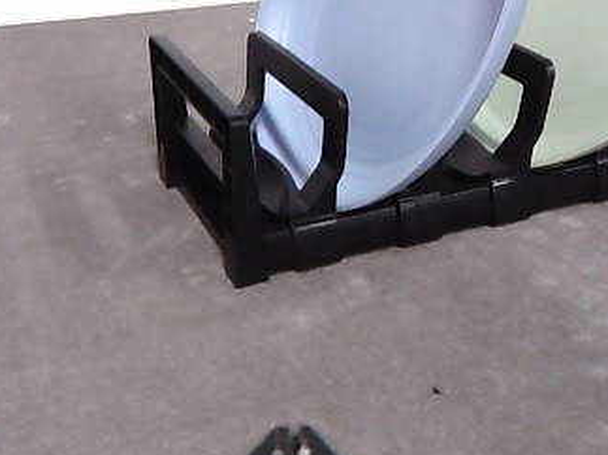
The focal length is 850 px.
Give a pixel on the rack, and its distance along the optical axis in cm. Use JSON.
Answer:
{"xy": [238, 187], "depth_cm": 35.8}

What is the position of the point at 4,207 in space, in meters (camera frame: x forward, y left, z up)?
(0.434, 0.152, 0.010)

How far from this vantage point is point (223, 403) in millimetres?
309

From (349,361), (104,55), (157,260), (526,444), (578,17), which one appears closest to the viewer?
(526,444)

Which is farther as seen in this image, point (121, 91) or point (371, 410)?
point (121, 91)

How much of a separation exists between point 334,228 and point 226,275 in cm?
5.3

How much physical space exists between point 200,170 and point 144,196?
2.03 inches

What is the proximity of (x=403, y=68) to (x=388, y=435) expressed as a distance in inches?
7.34

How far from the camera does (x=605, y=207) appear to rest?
17.48 inches

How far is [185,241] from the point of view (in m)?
0.410

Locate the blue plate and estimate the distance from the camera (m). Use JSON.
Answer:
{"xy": [401, 10], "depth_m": 0.418}

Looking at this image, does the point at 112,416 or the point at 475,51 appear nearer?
the point at 112,416

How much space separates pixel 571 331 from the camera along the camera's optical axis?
0.349 meters

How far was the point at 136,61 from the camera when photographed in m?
0.628

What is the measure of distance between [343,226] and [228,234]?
5.4 cm

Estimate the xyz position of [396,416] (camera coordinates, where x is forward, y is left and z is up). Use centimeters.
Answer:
(30.3, -3.3, -6.8)

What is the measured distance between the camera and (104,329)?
1.137 feet

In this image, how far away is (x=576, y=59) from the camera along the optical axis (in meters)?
0.450

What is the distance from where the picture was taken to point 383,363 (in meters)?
0.329
